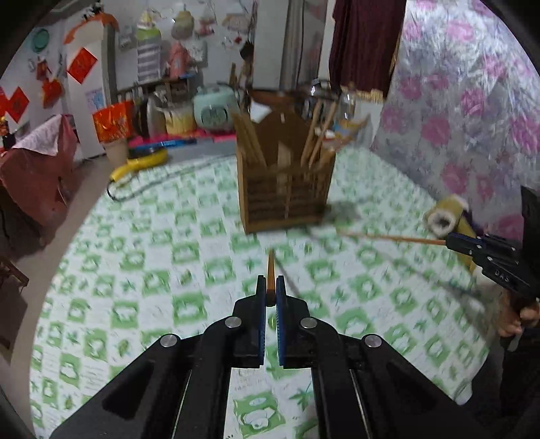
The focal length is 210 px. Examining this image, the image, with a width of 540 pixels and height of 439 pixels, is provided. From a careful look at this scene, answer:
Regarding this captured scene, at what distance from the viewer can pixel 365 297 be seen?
25.6 cm

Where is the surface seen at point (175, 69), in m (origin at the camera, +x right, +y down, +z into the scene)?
(-0.912, -1.524, 1.376)

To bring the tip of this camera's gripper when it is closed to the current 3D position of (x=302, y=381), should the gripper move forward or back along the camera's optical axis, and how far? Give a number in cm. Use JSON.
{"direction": "forward", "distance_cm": 4.0}

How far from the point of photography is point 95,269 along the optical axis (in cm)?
24.9

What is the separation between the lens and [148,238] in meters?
0.319

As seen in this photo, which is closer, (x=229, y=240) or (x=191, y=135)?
(x=229, y=240)

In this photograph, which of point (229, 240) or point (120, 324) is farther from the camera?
point (229, 240)

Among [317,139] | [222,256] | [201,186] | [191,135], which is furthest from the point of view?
[191,135]

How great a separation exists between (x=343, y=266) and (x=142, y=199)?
44.5 centimetres

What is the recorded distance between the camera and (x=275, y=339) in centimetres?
21.0

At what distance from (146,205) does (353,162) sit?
2.098 ft

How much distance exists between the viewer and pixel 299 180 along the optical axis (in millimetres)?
309

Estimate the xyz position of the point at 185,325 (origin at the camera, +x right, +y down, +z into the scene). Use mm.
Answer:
(-100, 111, 210)

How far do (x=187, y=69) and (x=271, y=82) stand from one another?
0.923m

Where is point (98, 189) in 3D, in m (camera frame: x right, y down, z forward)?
(-1.464, -0.339, 1.278)

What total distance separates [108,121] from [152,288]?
194.9 cm

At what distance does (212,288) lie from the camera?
0.842 ft

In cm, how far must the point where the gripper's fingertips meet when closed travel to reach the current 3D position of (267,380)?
12.3

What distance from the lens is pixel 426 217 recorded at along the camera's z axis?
38.5cm

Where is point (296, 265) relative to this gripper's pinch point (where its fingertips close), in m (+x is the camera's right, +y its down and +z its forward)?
(0.037, 0.017, 0.168)

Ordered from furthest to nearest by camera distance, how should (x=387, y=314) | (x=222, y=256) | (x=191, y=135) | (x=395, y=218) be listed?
(x=191, y=135), (x=395, y=218), (x=222, y=256), (x=387, y=314)

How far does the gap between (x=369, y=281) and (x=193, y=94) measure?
8.002 ft

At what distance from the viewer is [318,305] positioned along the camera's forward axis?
0.246m

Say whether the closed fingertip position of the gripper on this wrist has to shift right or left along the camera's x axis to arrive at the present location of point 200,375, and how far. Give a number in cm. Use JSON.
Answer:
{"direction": "left", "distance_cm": 2.0}

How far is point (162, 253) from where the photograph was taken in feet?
0.967

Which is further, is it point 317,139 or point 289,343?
point 317,139

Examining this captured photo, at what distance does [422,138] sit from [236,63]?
2168 millimetres
